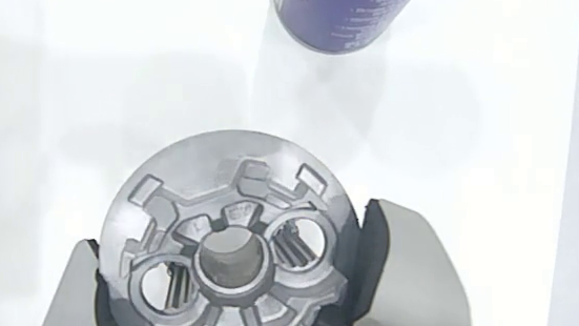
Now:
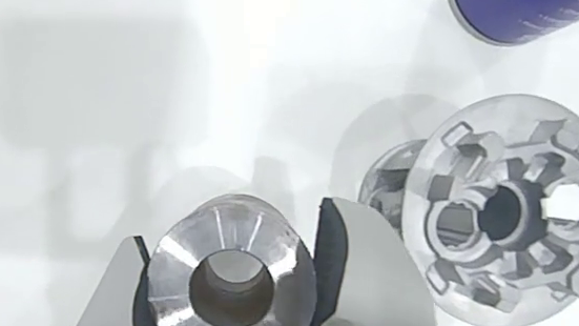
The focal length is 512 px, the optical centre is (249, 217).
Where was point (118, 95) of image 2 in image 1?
out of view
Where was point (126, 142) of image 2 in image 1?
[7, 193]
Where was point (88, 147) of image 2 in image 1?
out of view
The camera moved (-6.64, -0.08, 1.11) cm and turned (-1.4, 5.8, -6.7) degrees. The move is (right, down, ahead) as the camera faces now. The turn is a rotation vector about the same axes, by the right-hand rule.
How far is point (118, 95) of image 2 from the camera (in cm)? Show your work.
Match in image 1: out of view, so can't triangulate
Depth ≈ 16.7 cm
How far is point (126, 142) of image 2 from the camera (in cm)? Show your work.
Match in image 1: (7, 193)
Lens distortion: small
Without the rotation = (7, 193) rotated by (1.4, -5.8, 6.7) degrees = (-55, 146)
Shift in x = -55 - 126 = -181 px
Pixels from centre = -55 - 249 = -304 px
Depth = (focal length * move right - pixels from centre * move ahead) / shift = (512 * (-6.64) - (-304) * 1.11) / (-181) = (-3399.68 - (-337.44)) / (-181) = -3062.24 / (-181) = 16.9 cm
